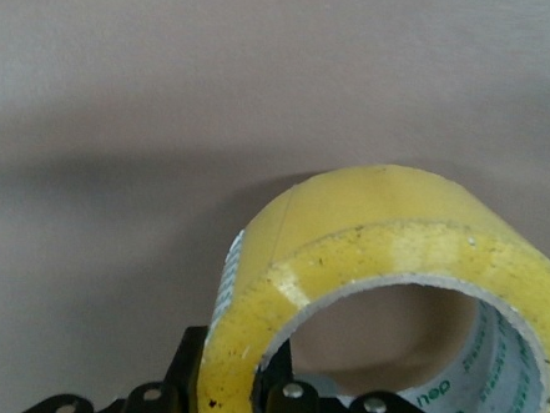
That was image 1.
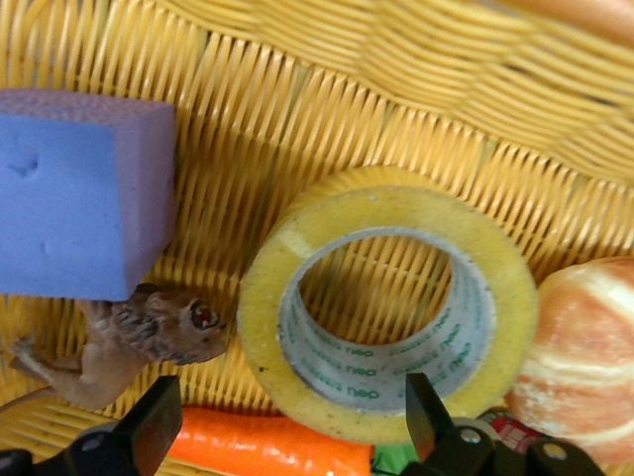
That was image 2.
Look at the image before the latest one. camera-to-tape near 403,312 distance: 198 mm.
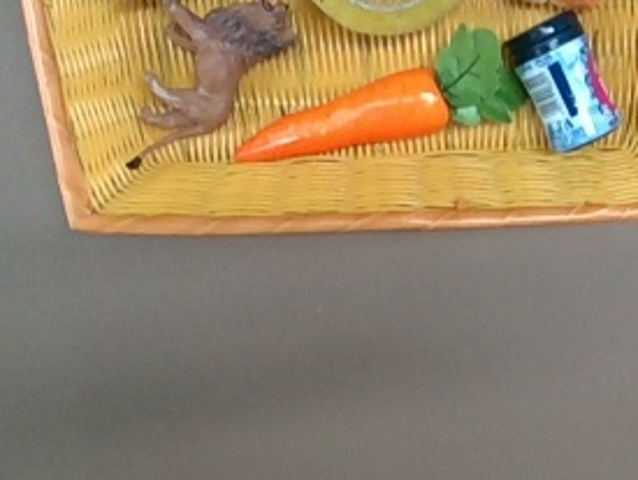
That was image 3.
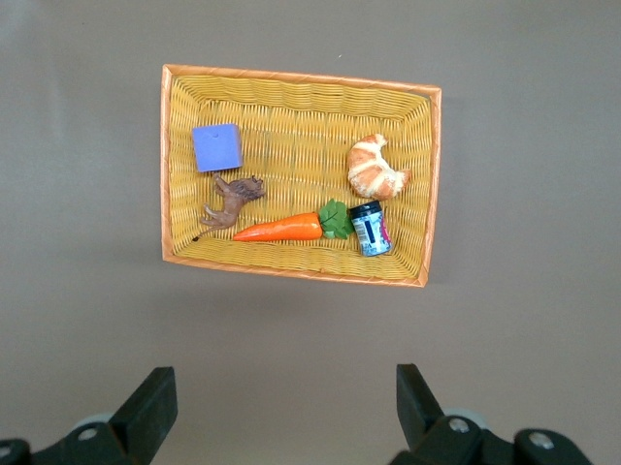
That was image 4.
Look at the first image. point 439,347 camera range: 198 mm.
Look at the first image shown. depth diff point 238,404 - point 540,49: -45 mm.
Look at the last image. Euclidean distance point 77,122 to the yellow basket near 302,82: 374 mm.
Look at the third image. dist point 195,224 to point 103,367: 154 mm.
